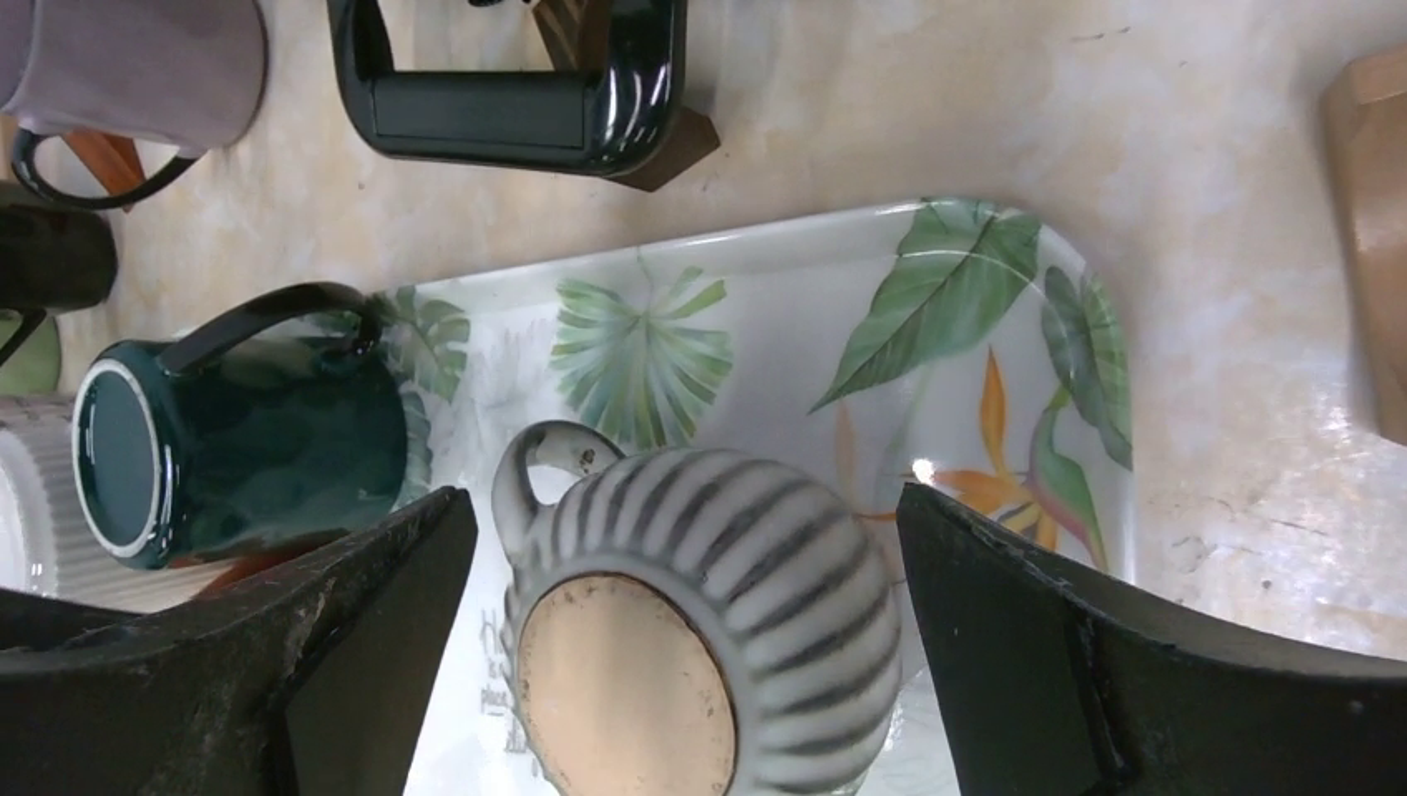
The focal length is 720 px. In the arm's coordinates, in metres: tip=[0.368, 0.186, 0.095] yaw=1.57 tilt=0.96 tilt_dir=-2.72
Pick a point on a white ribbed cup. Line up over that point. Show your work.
White ribbed cup: pixel (65, 571)
Going straight down, the gripper lands at: (706, 495)
Error right in the picture: about -0.264 m
Error up in the picture: about -0.047 m
Picture right, in the arm's axes = (cos(yaw), sin(yaw)) = (cos(1.57), sin(1.57)) = (0.001, 1.000)
Picture up, in the arm's axes = (-sin(yaw), cos(yaw)) = (-1.000, 0.001)
Move = error right * picture right + error up * picture up = -0.264 * (0.001, 1.000) + (-0.047) * (-1.000, 0.001) = (0.047, -0.264) m
Goal = tip + move = (0.368, 0.186) + (0.047, -0.264) = (0.415, -0.078) m
Distance to move = sqrt(0.047^2 + (-0.264)^2) = 0.268 m
Lined up before moving (within 0.02 m)? 0.268 >= 0.02, so no
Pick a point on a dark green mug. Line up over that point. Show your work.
Dark green mug: pixel (236, 427)
Going straight down, the gripper lands at: (706, 495)
Error right in the picture: about -0.181 m
Error up in the picture: about 0.009 m
Picture right, in the arm's axes = (cos(yaw), sin(yaw)) = (cos(1.57), sin(1.57)) = (0.001, 1.000)
Picture up, in the arm's axes = (-sin(yaw), cos(yaw)) = (-1.000, 0.001)
Move = error right * picture right + error up * picture up = -0.181 * (0.001, 1.000) + 0.009 * (-1.000, 0.001) = (-0.009, -0.181) m
Goal = tip + move = (0.368, 0.186) + (-0.009, -0.181) = (0.359, 0.005) m
Distance to move = sqrt((-0.009)^2 + (-0.181)^2) = 0.181 m
Lined up before moving (within 0.02 m)? 0.181 >= 0.02, so no
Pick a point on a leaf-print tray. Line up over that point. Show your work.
Leaf-print tray: pixel (881, 344)
Going straight down, the gripper lands at: (706, 495)
Error right in the picture: about 0.021 m
Error up in the picture: about 0.036 m
Picture right, in the arm's axes = (cos(yaw), sin(yaw)) = (cos(1.57), sin(1.57)) = (0.001, 1.000)
Picture up, in the arm's axes = (-sin(yaw), cos(yaw)) = (-1.000, 0.001)
Move = error right * picture right + error up * picture up = 0.021 * (0.001, 1.000) + 0.036 * (-1.000, 0.001) = (-0.036, 0.021) m
Goal = tip + move = (0.368, 0.186) + (-0.036, 0.021) = (0.332, 0.207) m
Distance to move = sqrt((-0.036)^2 + 0.021^2) = 0.042 m
Lined up before moving (within 0.02 m)? 0.042 >= 0.02, so no
